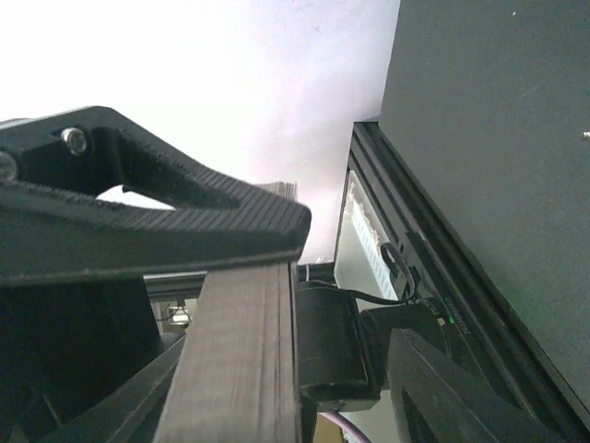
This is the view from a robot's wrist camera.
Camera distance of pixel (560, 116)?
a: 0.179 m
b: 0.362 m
a
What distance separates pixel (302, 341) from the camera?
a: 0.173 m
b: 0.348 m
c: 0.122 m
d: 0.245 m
d
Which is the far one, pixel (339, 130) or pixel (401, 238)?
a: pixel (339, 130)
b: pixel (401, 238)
a
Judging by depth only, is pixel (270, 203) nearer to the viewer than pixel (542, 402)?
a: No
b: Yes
b
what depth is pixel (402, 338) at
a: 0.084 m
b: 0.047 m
a
